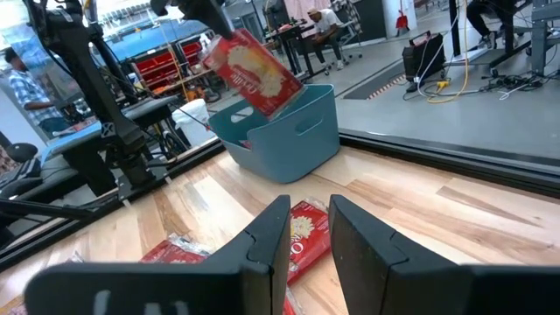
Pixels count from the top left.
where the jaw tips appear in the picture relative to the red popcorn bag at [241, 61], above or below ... below
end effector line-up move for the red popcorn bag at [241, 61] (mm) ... left by 81 / up by 40
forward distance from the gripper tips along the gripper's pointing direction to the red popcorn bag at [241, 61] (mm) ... 416
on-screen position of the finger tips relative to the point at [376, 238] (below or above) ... above
